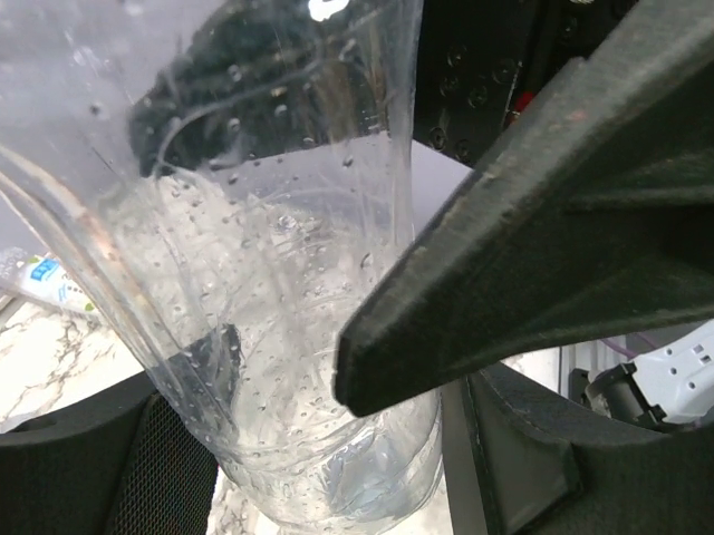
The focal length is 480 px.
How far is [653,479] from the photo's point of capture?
0.151 feet

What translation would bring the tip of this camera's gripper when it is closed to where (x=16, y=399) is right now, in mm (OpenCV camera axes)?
(-389, 133, 406)

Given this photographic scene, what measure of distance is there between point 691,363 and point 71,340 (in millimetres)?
686

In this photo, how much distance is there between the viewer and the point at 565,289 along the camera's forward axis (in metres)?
0.07

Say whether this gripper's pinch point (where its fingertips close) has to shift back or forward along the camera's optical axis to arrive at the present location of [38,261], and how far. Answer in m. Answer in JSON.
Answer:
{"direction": "forward", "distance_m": 0.462}

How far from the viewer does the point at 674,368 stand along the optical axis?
44.0 cm

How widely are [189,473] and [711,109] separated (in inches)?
4.31

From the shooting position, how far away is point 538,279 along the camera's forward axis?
0.06 meters

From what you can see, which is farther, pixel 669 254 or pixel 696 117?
pixel 669 254

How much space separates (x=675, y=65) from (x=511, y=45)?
7.0 cm

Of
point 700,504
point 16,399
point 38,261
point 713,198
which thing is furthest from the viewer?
point 38,261

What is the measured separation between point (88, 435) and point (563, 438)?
65 millimetres

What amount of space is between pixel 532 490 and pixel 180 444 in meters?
0.07

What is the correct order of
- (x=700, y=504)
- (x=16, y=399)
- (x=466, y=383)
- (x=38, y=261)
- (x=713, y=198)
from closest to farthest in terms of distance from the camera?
1. (x=700, y=504)
2. (x=713, y=198)
3. (x=466, y=383)
4. (x=16, y=399)
5. (x=38, y=261)

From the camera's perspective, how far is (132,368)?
59.2 centimetres

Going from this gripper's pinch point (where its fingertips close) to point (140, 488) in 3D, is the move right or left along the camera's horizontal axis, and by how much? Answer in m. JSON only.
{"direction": "left", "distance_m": 0.028}

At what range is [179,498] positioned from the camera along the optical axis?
0.311ft

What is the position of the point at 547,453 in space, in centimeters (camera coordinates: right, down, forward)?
(2.5, 2.4, 6.2)

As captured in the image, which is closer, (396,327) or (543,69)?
(396,327)

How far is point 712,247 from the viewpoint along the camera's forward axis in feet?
0.26

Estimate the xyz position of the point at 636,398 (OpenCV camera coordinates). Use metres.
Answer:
(0.270, 0.127, 0.462)

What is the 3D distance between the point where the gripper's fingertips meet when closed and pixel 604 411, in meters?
0.46

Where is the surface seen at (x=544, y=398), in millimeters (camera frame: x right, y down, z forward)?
(34, 24, 88)

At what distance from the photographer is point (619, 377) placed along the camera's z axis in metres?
0.48

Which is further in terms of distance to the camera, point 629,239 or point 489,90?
point 489,90

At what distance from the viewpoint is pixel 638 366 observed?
0.47 m

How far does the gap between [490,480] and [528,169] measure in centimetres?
6.0
